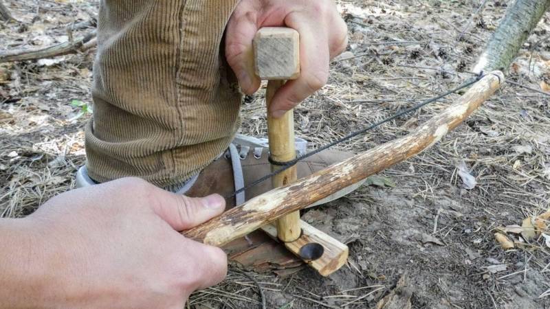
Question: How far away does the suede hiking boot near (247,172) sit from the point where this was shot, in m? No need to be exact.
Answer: 0.63m

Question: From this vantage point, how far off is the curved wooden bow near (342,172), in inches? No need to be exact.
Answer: 20in

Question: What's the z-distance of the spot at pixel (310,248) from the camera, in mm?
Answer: 576mm

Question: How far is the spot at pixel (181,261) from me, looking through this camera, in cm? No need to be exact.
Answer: 39cm

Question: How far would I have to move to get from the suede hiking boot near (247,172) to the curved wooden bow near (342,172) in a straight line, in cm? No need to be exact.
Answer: 14cm

